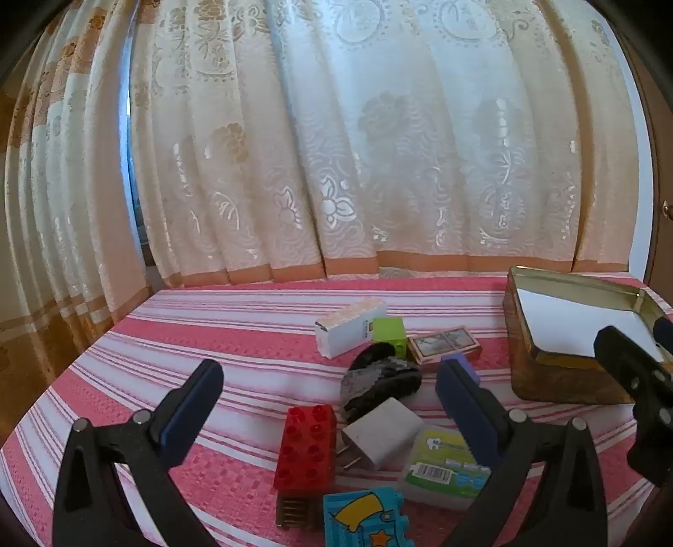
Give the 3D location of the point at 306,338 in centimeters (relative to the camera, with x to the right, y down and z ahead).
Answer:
(-2.6, 6.0, 29.9)

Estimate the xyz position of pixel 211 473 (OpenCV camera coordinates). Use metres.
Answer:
(-0.089, 0.140, 0.142)

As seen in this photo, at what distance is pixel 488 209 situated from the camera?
35.0 cm

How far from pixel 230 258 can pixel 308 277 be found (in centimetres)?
15.5

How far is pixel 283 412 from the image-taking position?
0.20 meters

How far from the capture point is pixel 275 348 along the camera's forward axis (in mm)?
287

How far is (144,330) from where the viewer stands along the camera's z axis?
349 millimetres

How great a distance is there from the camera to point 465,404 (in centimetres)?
7.6

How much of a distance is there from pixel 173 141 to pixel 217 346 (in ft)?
1.24

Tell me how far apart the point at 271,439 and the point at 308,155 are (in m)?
0.35

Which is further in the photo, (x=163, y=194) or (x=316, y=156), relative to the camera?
(x=163, y=194)

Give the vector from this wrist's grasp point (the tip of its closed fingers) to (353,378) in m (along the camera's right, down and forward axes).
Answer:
(0.019, 0.036, 0.061)

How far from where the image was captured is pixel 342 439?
0.17 m

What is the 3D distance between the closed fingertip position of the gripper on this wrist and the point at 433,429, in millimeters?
91

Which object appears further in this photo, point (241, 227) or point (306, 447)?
point (241, 227)

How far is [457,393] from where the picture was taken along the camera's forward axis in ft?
0.27

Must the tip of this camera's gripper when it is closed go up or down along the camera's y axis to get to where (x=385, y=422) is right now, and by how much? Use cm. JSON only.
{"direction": "down", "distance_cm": 5.9}

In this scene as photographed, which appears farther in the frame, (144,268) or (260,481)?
(144,268)

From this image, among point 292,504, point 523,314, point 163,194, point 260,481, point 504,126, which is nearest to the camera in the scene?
point 292,504

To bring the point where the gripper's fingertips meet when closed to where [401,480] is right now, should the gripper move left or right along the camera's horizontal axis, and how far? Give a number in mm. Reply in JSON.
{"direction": "right", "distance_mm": 42}

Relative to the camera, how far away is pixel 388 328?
24.6 cm

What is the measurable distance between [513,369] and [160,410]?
0.26 m

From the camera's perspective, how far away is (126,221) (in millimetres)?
410

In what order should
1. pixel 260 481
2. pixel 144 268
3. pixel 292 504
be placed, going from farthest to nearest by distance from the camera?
pixel 144 268, pixel 260 481, pixel 292 504

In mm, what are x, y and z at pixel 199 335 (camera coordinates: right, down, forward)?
(-182, 67, 325)

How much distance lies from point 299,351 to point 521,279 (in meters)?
0.32

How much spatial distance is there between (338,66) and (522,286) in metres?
0.45
